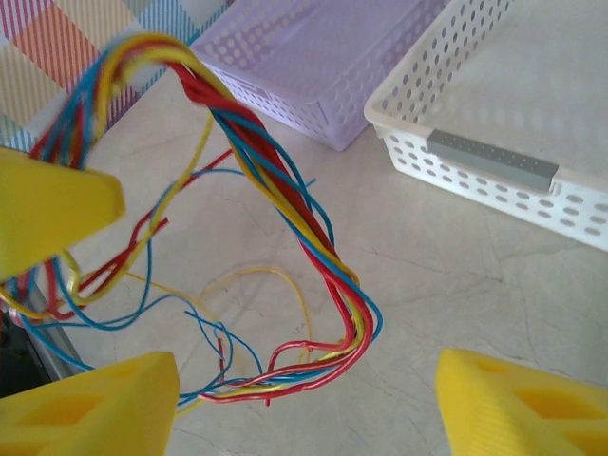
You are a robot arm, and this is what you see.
Check whether the distance from the camera to the surface at x=188, y=127 is below 10 inches.

no

Need depth of the surface at x=118, y=303 from the camera.

16.2 inches

Can you tell if the surface at x=326, y=161 is closer to the camera than the surface at x=49, y=106?

yes

Less than 1.5 inches between the lens and the surface at x=524, y=399?

no

